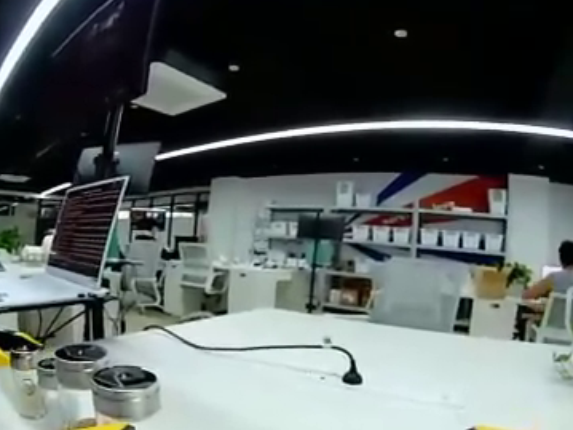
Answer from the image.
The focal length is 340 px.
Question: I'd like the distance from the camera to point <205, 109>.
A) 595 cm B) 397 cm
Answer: B

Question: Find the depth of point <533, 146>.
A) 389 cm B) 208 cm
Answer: A

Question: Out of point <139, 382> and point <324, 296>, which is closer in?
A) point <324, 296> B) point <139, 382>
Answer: B

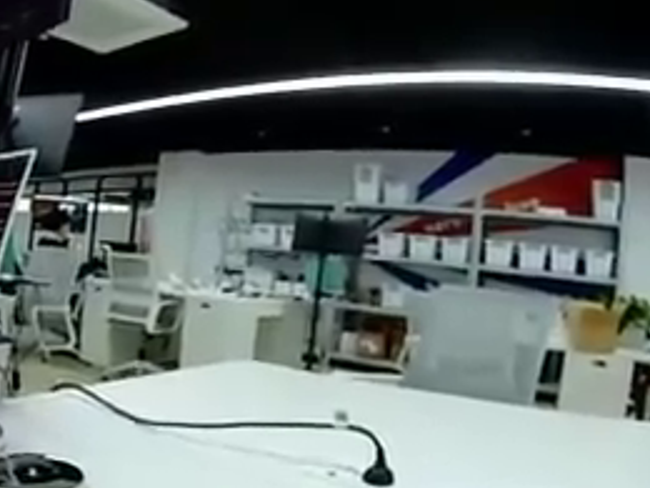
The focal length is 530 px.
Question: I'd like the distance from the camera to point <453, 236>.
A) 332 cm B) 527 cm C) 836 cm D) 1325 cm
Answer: B

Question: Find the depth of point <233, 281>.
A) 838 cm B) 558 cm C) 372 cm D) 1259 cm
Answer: B

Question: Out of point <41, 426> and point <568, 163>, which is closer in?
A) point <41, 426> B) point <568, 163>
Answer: A

